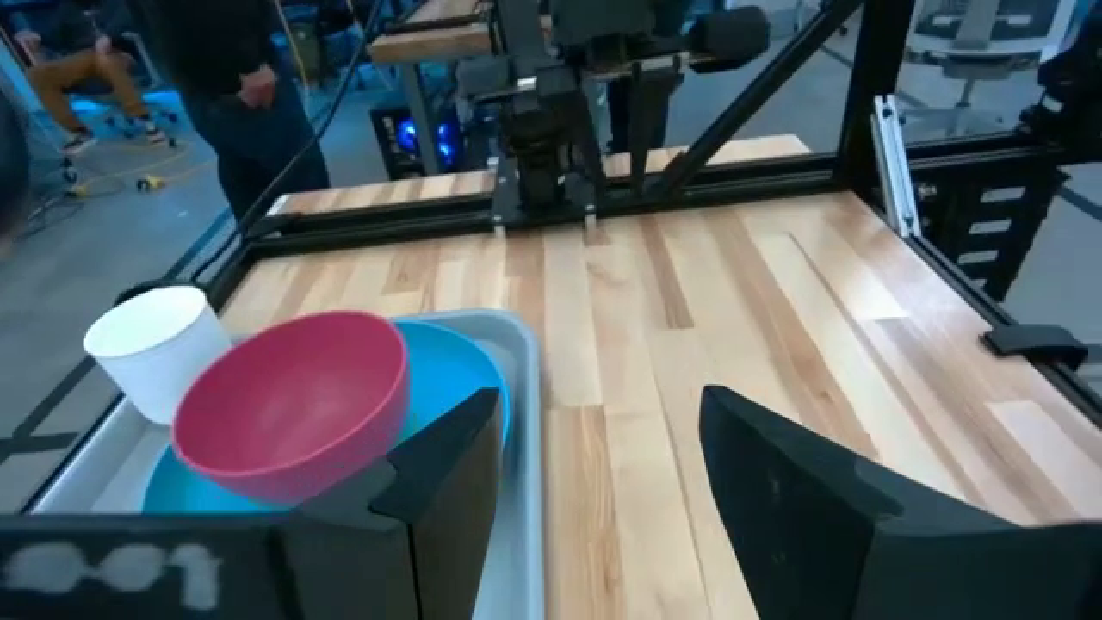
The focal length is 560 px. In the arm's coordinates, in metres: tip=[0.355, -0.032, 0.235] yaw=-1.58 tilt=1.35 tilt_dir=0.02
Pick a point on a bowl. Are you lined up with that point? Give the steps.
Bowl: pixel (293, 410)
Spot straight below the gripper: below the image
Offset right in the image: about -0.227 m
Offset up in the image: about 0.227 m
Image right, in the arm's axes = (cos(yaw), sin(yaw)) = (cos(-1.58), sin(-1.58)) = (-0.009, -1.000)
Image up, in the arm's axes = (-sin(yaw), cos(yaw)) = (1.000, -0.009)
Move = offset right * image right + offset up * image up = -0.227 * (-0.009, -1.000) + 0.227 * (1.000, -0.009) = (0.229, 0.225) m
Target = tip + move = (0.355, -0.032) + (0.229, 0.225) = (0.584, 0.193) m
Length of the move = sqrt(0.229^2 + 0.225^2) = 0.321 m
Lined up (within 0.02 m)? 0.321 >= 0.02, so no
